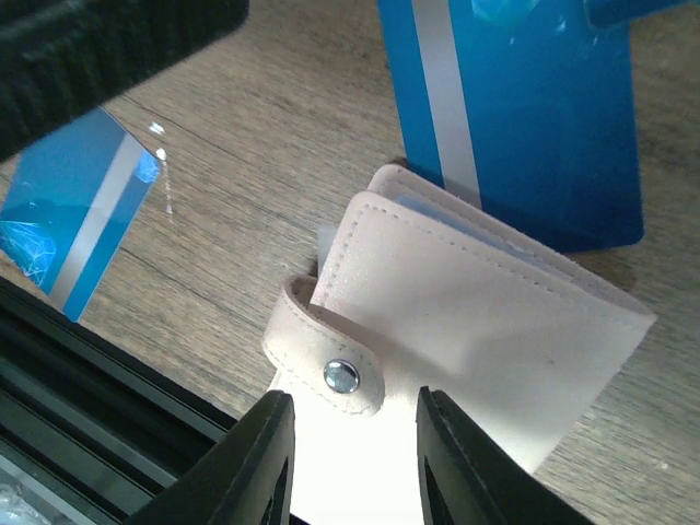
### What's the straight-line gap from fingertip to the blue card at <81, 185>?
135 millimetres

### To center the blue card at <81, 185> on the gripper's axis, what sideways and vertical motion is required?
102 millimetres left, then 31 millimetres up

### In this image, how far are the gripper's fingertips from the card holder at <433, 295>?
33 millimetres

